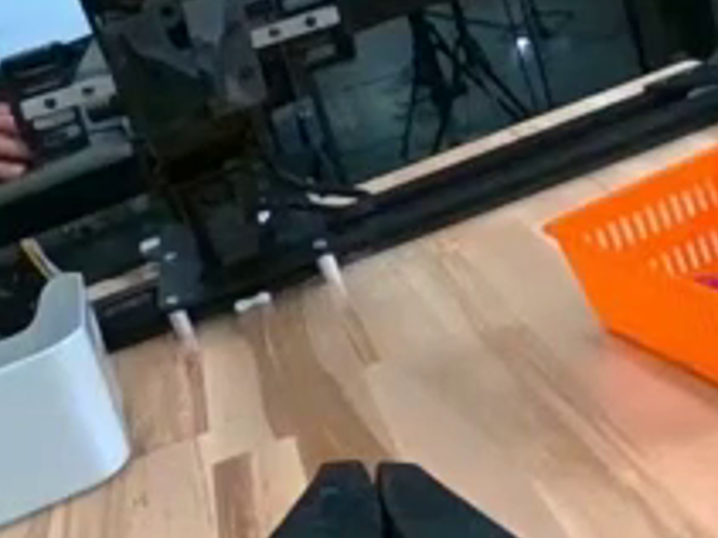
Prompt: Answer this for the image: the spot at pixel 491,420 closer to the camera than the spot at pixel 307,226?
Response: Yep

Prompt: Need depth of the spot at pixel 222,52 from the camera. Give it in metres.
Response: 0.552

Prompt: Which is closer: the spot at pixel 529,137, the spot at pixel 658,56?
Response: spot at pixel 529,137

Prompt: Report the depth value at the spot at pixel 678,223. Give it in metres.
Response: 0.560

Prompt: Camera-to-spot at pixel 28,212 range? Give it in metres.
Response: 1.144

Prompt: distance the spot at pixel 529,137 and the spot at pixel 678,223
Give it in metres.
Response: 0.301

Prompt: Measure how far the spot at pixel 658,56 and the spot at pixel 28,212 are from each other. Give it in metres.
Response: 2.022

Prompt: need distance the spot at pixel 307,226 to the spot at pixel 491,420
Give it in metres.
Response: 0.298

